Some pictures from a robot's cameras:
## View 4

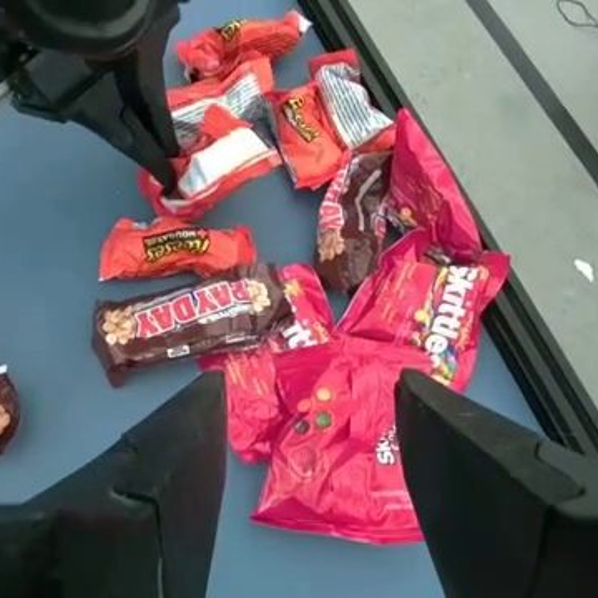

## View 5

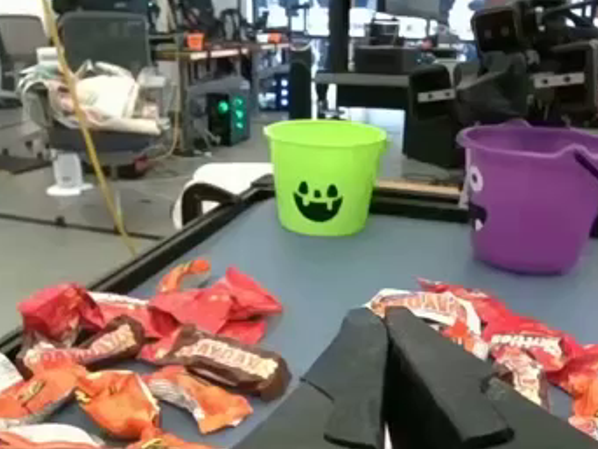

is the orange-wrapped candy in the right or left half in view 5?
left
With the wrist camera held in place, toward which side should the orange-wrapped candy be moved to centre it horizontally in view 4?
right
